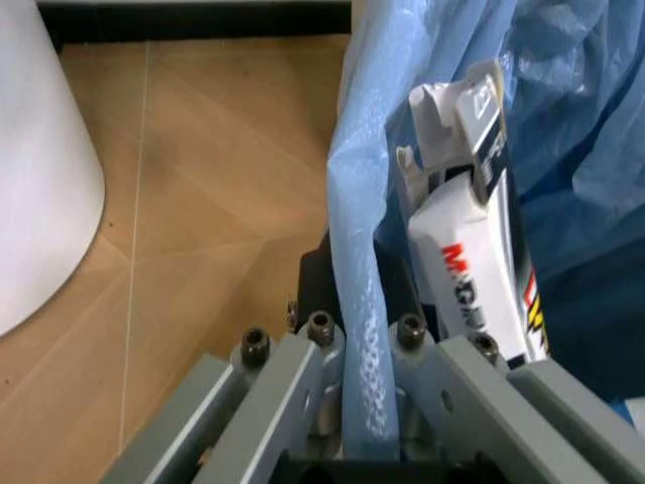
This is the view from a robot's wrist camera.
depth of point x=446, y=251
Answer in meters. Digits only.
0.10
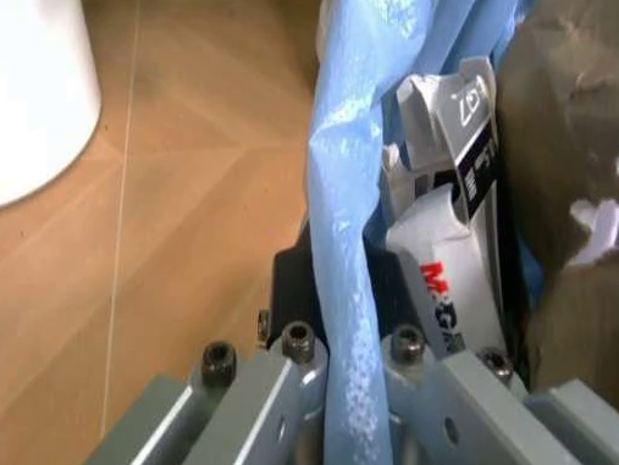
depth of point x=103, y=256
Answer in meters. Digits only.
0.56
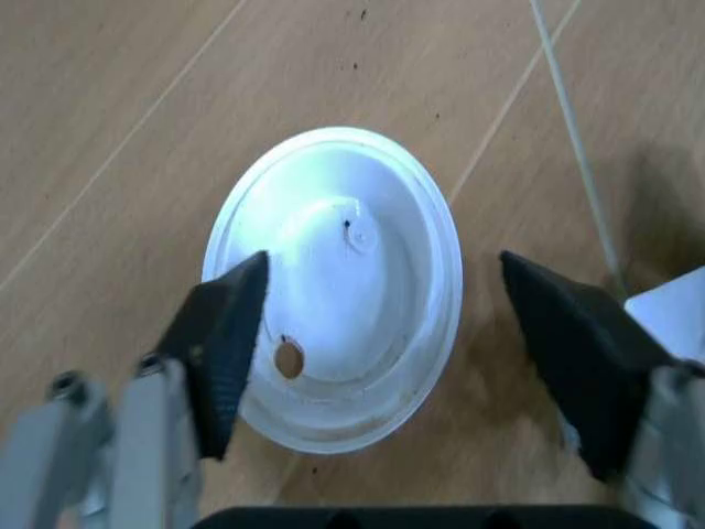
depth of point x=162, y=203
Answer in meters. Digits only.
0.19
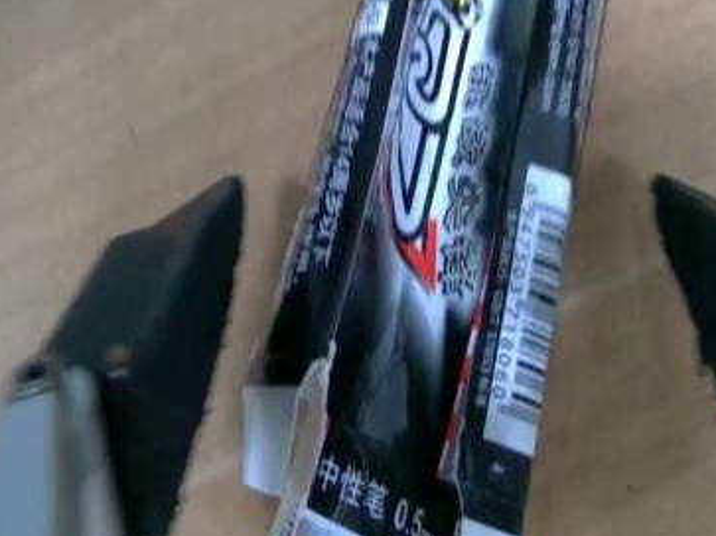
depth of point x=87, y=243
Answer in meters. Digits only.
0.18
